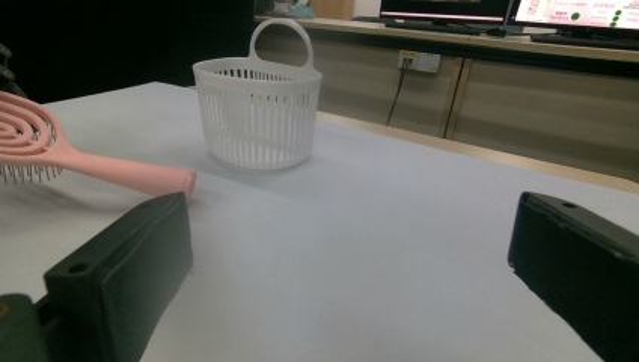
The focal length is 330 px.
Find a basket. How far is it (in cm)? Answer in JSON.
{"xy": [258, 94], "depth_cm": 29.7}
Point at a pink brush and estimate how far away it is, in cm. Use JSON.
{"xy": [38, 153], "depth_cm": 25.7}
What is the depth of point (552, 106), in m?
1.272
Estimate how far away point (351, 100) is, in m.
1.632
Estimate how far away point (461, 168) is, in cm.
37.2
